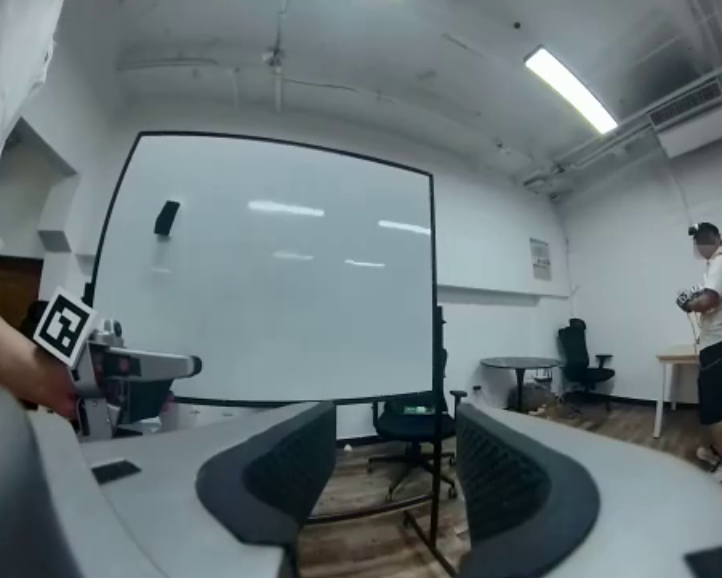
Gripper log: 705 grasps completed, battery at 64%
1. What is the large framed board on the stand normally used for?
It is used for writing and drawing with dry-erase markers.
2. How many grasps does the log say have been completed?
The log says 705 grasps have been completed.
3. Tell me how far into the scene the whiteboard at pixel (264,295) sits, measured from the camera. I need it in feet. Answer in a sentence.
The whiteboard at pixel (264,295) is at a depth of 2.4 ft.
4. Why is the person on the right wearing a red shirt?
The person's shirt is white, not red.
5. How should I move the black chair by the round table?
Hold its backrest and move it gently.
